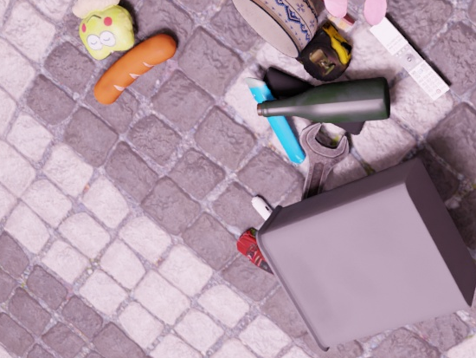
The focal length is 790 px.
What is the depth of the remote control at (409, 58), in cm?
100.8
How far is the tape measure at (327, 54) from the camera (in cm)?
103.2
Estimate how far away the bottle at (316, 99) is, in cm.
103.4
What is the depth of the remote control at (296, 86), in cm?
107.5
